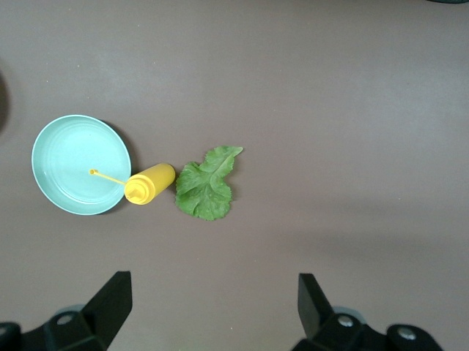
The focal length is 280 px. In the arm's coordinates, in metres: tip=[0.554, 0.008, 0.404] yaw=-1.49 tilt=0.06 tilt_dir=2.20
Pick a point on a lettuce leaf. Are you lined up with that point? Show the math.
Lettuce leaf: at (204, 197)
Spot straight below the gripper: (239, 176)
Error right in the picture: about -0.070 m
Error up in the picture: about -0.040 m
Picture right, in the arm's axes = (cos(yaw), sin(yaw)) = (cos(-1.49), sin(-1.49)) = (0.081, -0.997)
Picture up, in the arm's axes = (-sin(yaw), cos(yaw)) = (0.997, 0.081)
Move = error right * picture right + error up * picture up = -0.070 * (0.081, -0.997) + (-0.040) * (0.997, 0.081) = (-0.046, 0.067) m
Goal = tip + move = (0.554, 0.008) + (-0.046, 0.067) = (0.508, 0.075) m
Distance to move = sqrt((-0.046)^2 + 0.067^2) = 0.081 m
Lined up (within 0.02 m)? 0.081 >= 0.02, so no
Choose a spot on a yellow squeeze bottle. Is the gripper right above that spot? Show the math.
Yellow squeeze bottle: at (145, 184)
Spot straight below the gripper: (239, 176)
Error right in the picture: about -0.135 m
Error up in the picture: about 0.011 m (measured in the arm's xy plane; from this camera angle, the point appears below the landing spot)
Picture right, in the arm's axes = (cos(yaw), sin(yaw)) = (cos(-1.49), sin(-1.49)) = (0.081, -0.997)
Picture up, in the arm's axes = (-sin(yaw), cos(yaw)) = (0.997, 0.081)
Move = error right * picture right + error up * picture up = -0.135 * (0.081, -0.997) + 0.011 * (0.997, 0.081) = (0.000, 0.135) m
Goal = tip + move = (0.554, 0.008) + (0.000, 0.135) = (0.554, 0.143) m
Distance to move = sqrt(0.000^2 + 0.135^2) = 0.135 m
Lined up (within 0.02 m)? 0.135 >= 0.02, so no
